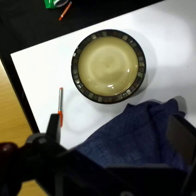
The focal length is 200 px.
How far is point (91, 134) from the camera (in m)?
0.661
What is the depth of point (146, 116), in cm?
58.1
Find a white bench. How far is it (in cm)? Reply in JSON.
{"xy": [41, 68], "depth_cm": 61.9}
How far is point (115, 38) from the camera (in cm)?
54.7
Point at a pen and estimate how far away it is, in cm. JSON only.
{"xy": [60, 105], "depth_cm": 64.3}
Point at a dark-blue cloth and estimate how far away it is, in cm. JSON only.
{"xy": [131, 136], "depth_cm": 60.1}
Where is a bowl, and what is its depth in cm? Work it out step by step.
Location: (108, 66)
Opposite edges: (73, 79), (144, 53)
Apparent size = sqrt((144 - 73)^2 + (79 - 53)^2) = 76 px
Real size ≈ 20.6 cm
Depth = focal length * real size / apparent size = 200 * 20.6 / 76 = 54.2 cm
